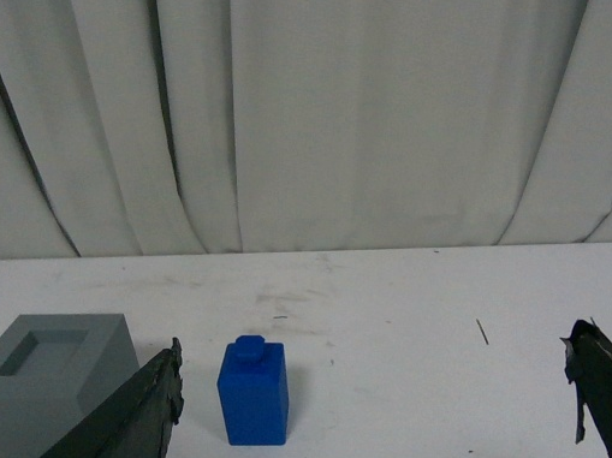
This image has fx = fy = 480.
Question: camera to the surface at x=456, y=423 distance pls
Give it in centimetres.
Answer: 38.4 cm

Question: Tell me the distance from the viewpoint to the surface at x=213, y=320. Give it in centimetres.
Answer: 51.5 cm

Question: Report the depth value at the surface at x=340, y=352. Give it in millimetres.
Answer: 464 mm

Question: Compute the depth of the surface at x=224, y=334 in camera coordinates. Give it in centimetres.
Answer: 49.4 cm

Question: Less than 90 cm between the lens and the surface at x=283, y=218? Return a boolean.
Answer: true

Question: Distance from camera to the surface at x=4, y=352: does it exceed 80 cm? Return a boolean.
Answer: false

